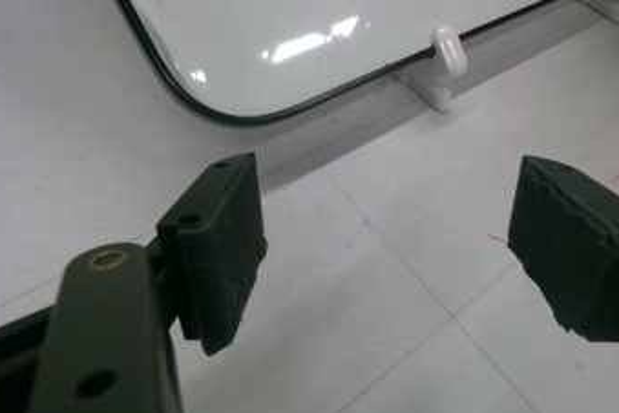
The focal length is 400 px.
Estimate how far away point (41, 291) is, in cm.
13.2
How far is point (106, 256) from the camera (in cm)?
7.4
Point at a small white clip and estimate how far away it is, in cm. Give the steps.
Position in the image: (426, 77)
Edge pixels: (423, 95), (461, 44)
Apparent size = √((461 - 423)² + (95 - 44)²) = 64 px
Real size ≈ 3.0 cm
Distance from the camera = focal length × real size / apparent size = 400 × 3.0 / 64 = 18.8 cm
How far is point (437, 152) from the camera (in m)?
0.187
